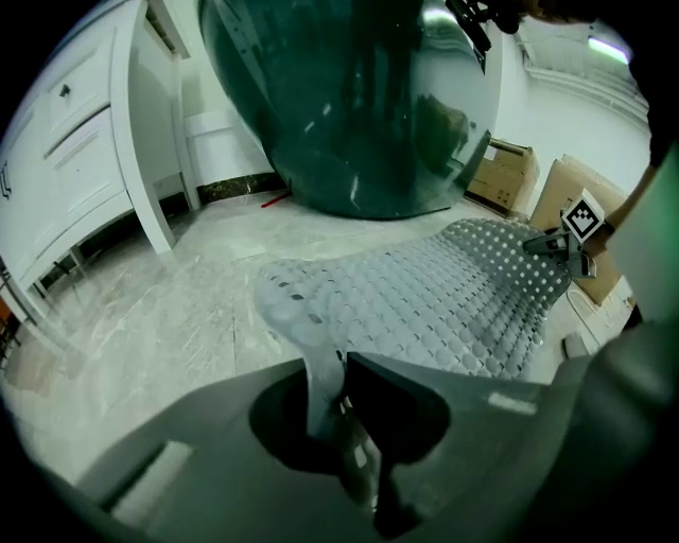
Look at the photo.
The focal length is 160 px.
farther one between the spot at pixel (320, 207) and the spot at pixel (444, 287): spot at pixel (320, 207)
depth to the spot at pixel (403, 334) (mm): 184
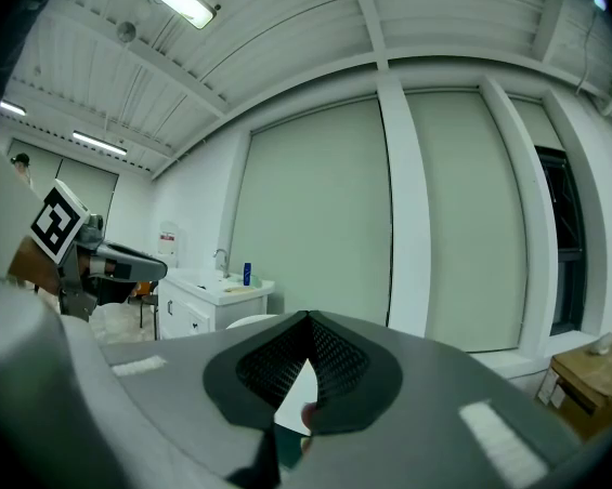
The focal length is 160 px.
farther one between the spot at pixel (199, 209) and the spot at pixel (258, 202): spot at pixel (199, 209)
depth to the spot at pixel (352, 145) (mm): 1171
